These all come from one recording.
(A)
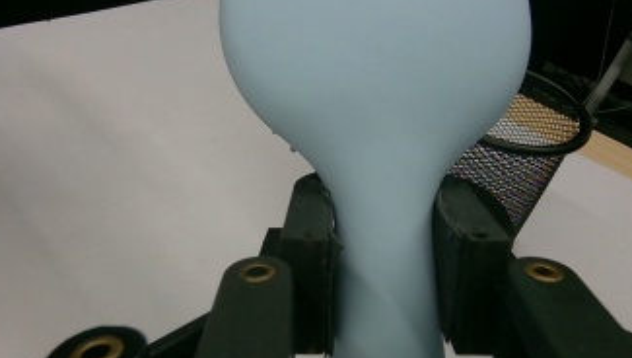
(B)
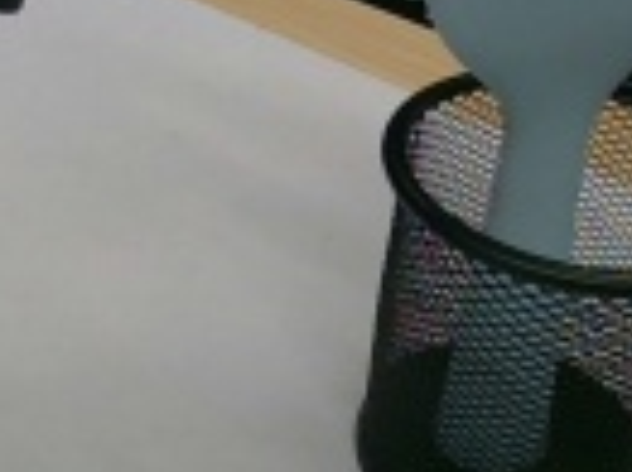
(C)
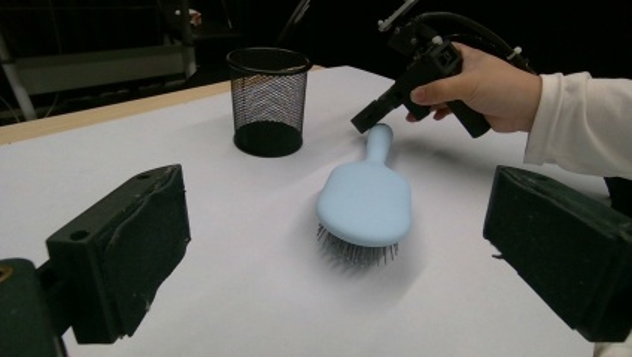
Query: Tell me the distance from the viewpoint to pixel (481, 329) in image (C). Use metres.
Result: 0.215 m.
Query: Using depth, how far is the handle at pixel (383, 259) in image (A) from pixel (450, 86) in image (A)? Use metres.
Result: 0.032 m.
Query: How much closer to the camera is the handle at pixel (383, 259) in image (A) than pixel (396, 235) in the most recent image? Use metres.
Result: 0.150 m.
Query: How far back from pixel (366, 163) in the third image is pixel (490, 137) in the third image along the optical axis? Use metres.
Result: 0.175 m.
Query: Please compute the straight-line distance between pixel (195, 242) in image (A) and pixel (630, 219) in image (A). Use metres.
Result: 0.309 m.
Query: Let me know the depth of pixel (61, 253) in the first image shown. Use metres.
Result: 0.239 m.
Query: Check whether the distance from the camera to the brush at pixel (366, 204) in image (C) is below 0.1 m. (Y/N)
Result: N.
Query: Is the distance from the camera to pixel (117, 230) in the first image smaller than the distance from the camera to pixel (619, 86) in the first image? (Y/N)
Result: Y.
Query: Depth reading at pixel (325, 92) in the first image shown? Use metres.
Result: 0.069 m.
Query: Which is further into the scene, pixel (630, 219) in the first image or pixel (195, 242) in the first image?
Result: Pixel (630, 219) in the first image.
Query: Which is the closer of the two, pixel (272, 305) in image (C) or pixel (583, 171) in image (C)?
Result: Pixel (272, 305) in image (C).
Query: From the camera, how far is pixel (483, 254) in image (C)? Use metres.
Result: 0.275 m.
